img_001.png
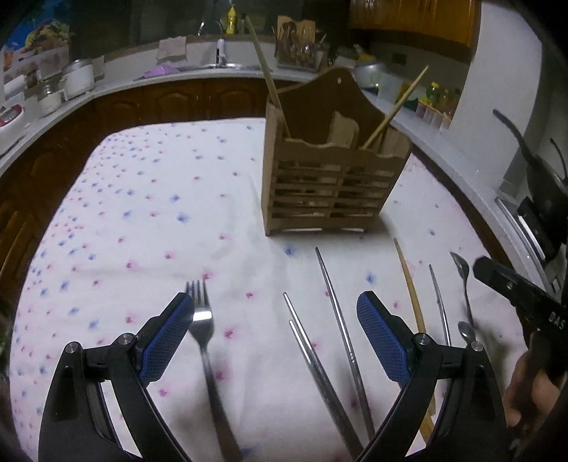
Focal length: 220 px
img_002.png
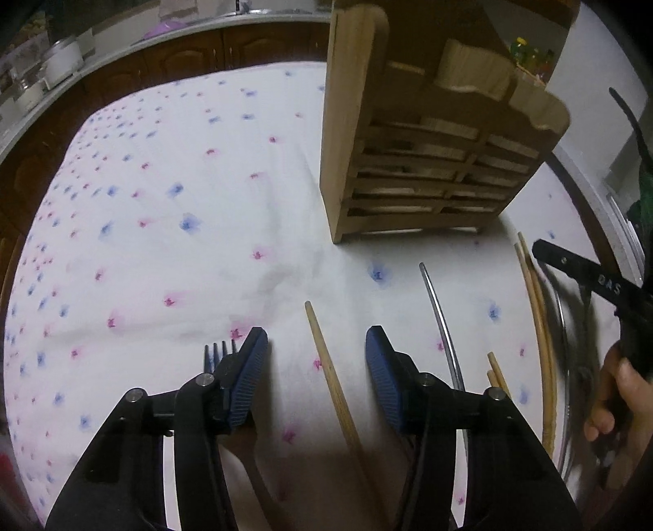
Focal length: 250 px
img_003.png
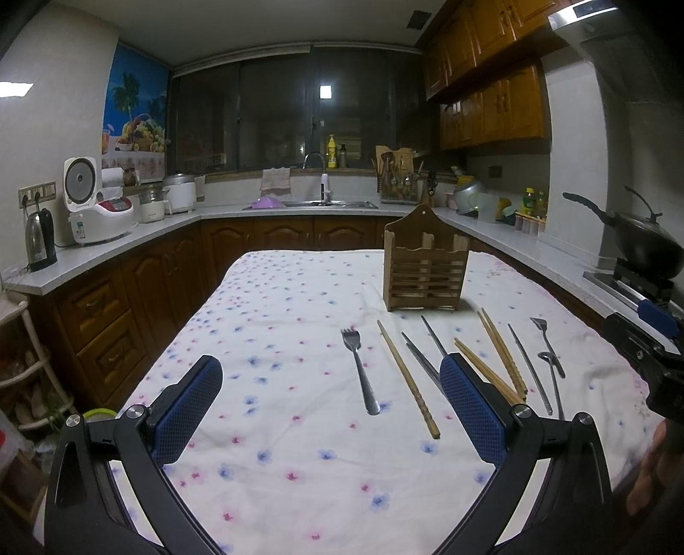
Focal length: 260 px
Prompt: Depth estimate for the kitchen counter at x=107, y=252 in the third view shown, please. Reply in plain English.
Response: Somewhere near 72cm.

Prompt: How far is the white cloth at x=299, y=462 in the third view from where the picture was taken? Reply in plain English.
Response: Looks like 19cm.

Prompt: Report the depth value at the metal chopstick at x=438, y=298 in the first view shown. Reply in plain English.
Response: Depth: 21cm.

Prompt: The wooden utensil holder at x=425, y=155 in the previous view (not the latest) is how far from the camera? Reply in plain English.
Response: About 11cm from the camera.

